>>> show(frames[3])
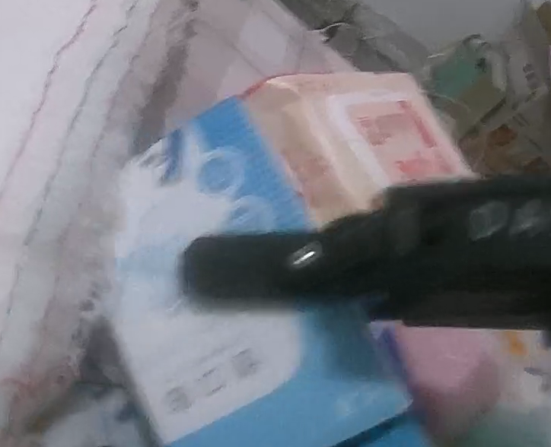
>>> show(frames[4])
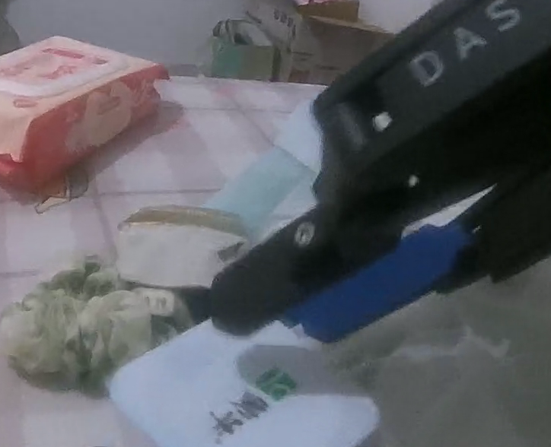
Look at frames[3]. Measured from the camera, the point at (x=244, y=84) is 0.35 m away.
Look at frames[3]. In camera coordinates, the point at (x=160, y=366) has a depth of 0.16 m.
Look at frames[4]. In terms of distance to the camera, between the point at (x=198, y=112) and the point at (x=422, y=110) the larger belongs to the point at (x=198, y=112).
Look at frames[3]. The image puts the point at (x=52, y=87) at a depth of 0.18 m.
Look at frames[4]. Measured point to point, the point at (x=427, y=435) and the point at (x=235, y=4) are 1.97 m apart.
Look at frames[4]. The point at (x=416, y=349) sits 0.18 m from the camera.
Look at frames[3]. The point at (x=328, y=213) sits 0.29 m from the camera.
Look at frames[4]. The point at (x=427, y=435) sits 0.17 m from the camera.
